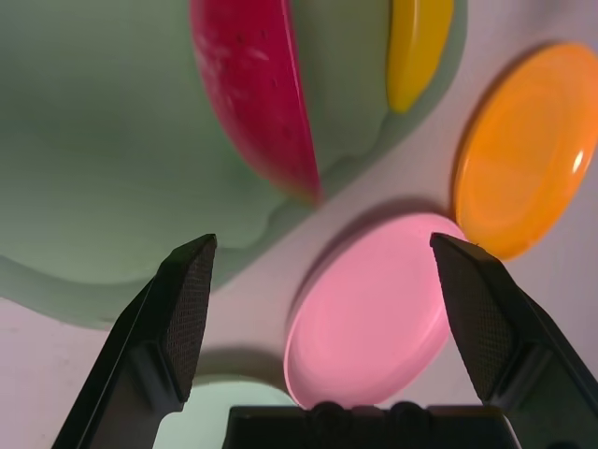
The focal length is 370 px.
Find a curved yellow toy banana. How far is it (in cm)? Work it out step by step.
Location: (420, 25)
Edges: (389, 52), (439, 57)
Size in the image = sqrt((439 - 389)^2 + (57 - 52)^2) = 50 px
Real size: about 3.1 cm
Distance = focal length * real size / size in the image = 370 * 3.1 / 50 = 22.9 cm
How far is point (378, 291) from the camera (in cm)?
28.7
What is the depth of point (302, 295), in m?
0.263
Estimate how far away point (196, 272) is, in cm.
10.5
